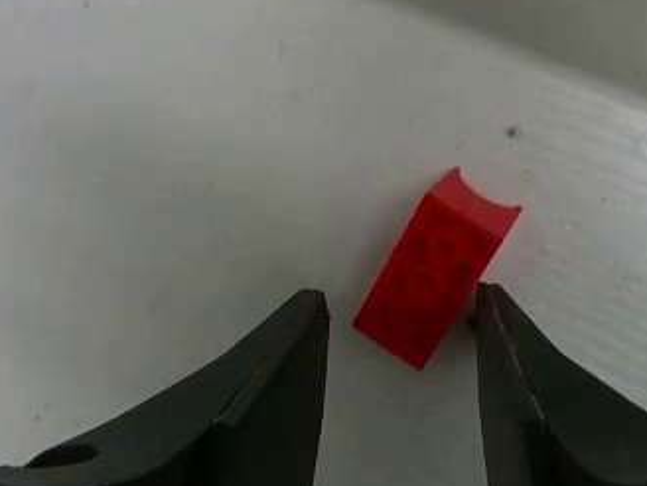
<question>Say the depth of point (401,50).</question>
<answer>15.2 centimeters</answer>
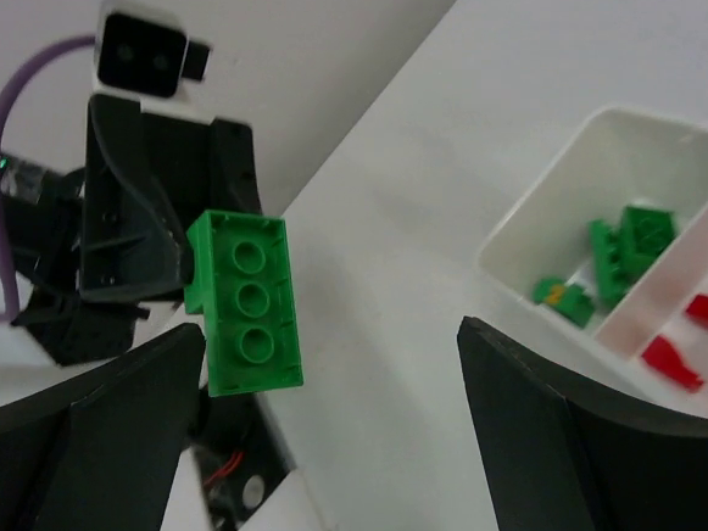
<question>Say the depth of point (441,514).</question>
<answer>35.5 centimeters</answer>
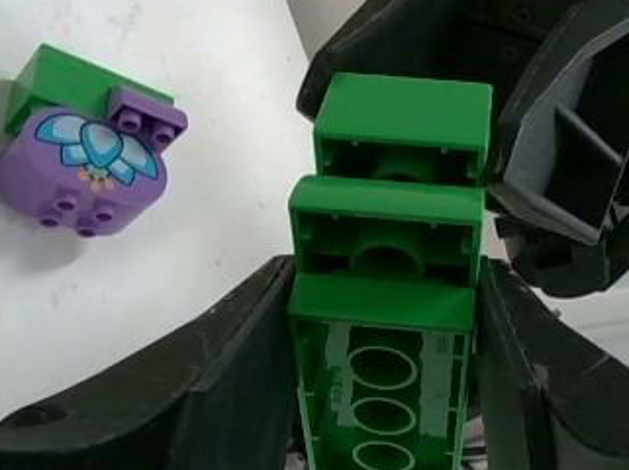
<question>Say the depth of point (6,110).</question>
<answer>35.5 centimeters</answer>
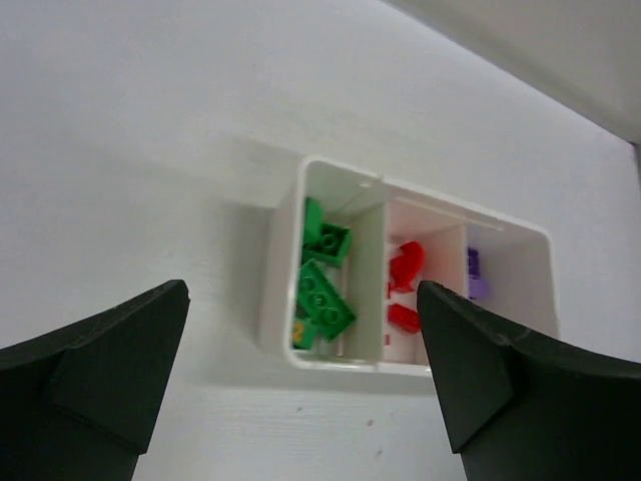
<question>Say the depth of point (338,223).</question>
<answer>36.7 centimeters</answer>
